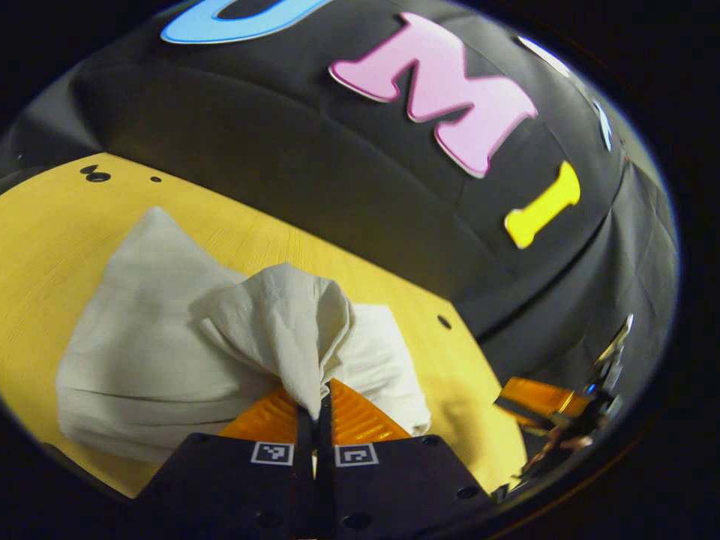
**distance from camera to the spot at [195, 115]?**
7.7 inches.

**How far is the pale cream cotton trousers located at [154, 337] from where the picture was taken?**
4.0 inches.

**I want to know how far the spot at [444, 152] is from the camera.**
11.6 inches.

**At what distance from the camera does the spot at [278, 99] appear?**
8.1 inches.

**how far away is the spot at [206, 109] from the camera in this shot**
7.6 inches.

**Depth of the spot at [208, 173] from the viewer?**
11.6 inches.

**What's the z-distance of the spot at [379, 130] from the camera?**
10.3 inches.

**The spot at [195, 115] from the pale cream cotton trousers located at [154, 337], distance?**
12.2 inches.

